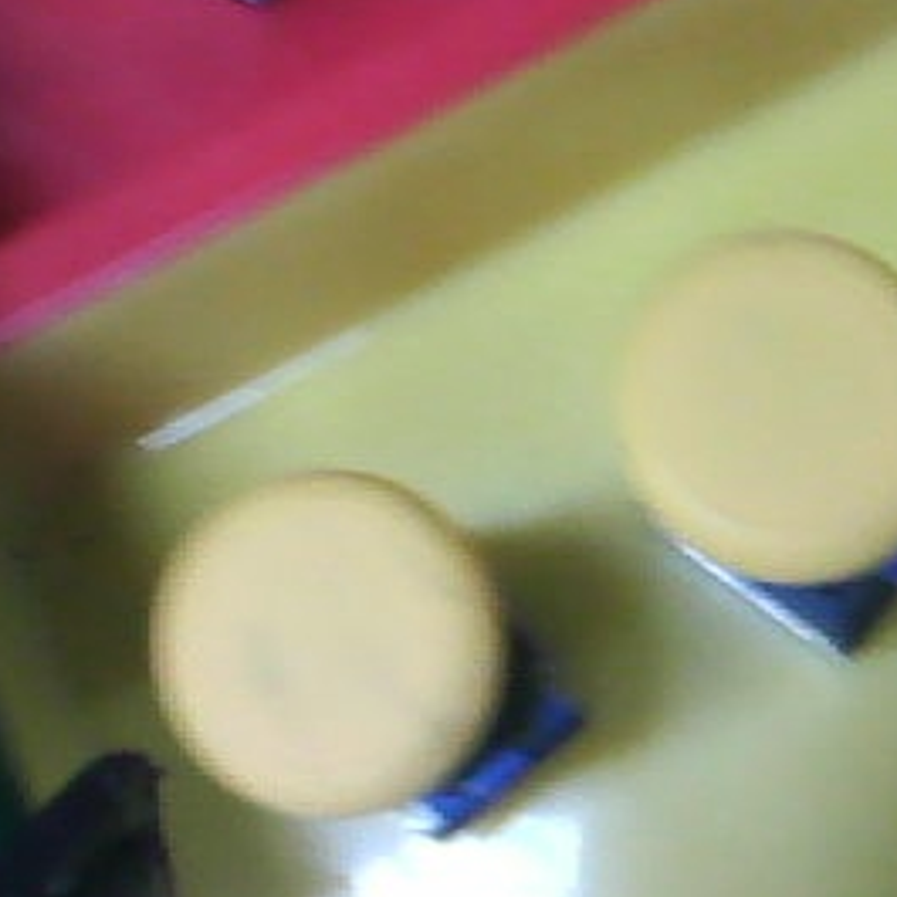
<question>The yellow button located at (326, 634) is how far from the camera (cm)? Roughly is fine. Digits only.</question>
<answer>18</answer>
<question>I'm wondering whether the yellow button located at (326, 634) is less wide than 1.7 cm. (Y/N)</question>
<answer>N.</answer>
